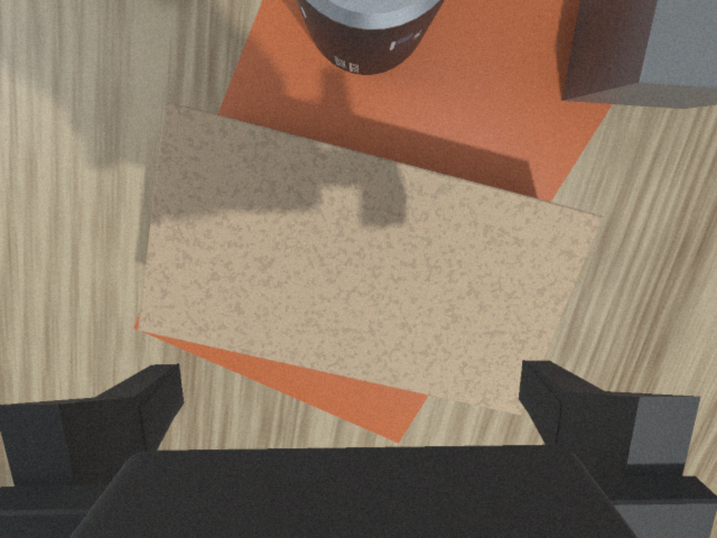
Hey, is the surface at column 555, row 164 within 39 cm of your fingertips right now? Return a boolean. true
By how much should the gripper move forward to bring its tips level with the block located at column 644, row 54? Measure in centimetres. about 10.1 cm
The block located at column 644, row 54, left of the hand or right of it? right
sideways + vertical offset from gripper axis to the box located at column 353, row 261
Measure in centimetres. 0.1 cm right and 0.9 cm up
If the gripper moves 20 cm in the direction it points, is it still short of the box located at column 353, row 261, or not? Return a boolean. false
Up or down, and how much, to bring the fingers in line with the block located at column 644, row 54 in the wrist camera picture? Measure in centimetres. 10.5 cm up
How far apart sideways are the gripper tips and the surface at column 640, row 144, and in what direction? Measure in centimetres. 18.9 cm right
